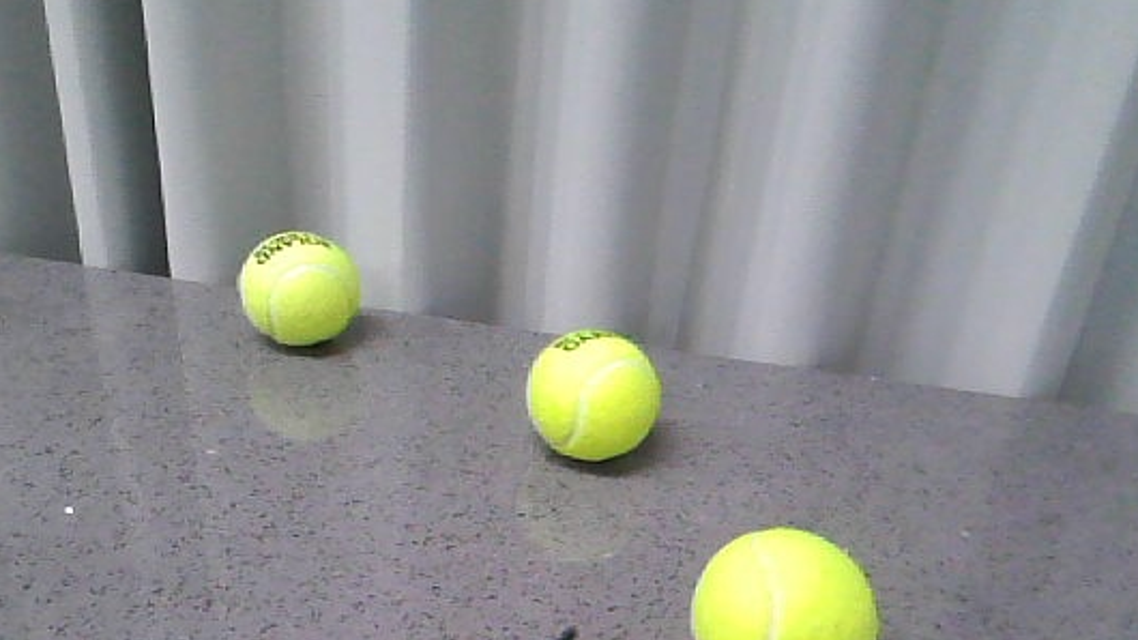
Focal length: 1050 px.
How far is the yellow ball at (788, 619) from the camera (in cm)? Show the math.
Real size ~ 6.6 cm
Endpoints: (692, 619), (877, 619)
Size in pixels = 877 - 692 = 185 px
Depth = focal length * real size / size in pixels = 1050 * 6.6 / 185 = 37.5 cm
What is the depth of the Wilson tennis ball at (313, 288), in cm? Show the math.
Real size ~ 6.8 cm
Endpoints: (239, 288), (359, 288)
Size in pixels = 359 - 239 = 120 px
Depth = focal length * real size / size in pixels = 1050 * 6.8 / 120 = 59.5 cm
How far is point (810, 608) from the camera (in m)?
0.37
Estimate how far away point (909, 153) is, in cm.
62.2
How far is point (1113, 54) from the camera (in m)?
0.56
